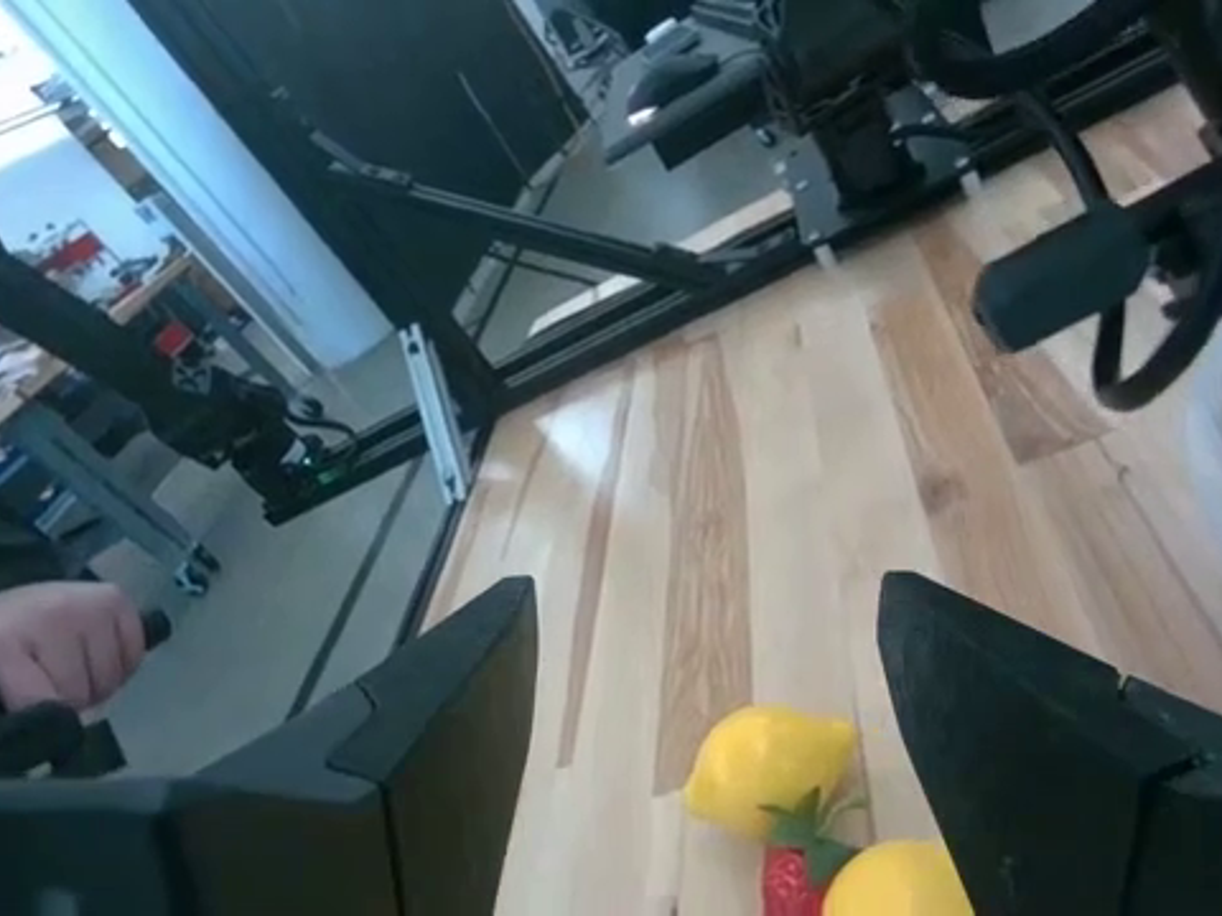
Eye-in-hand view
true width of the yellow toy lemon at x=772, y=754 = 46 mm
